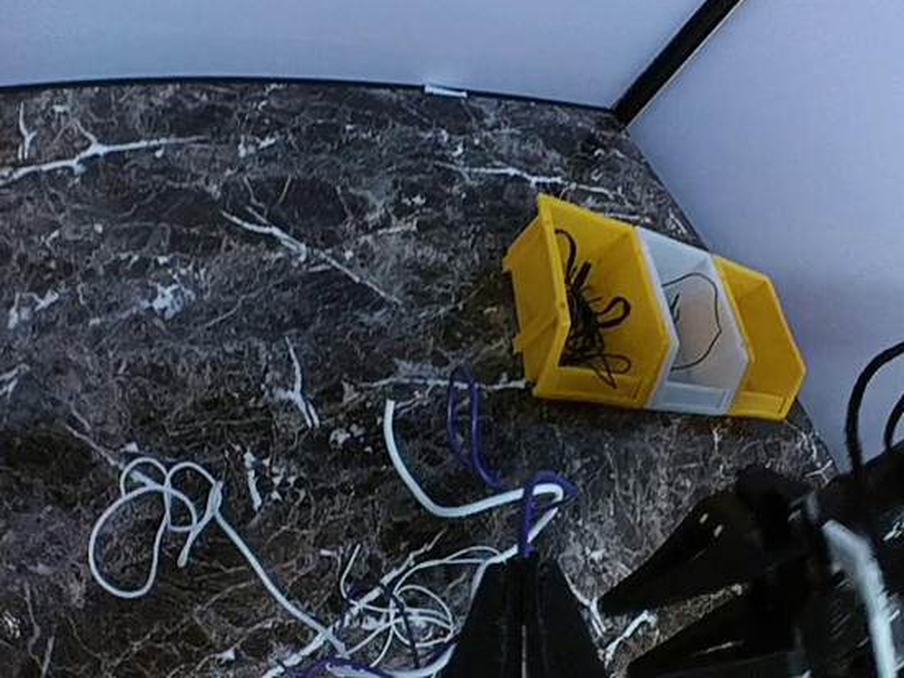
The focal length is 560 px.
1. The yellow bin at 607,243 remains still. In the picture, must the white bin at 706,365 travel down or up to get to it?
Up
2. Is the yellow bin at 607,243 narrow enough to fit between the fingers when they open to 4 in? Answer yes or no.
No
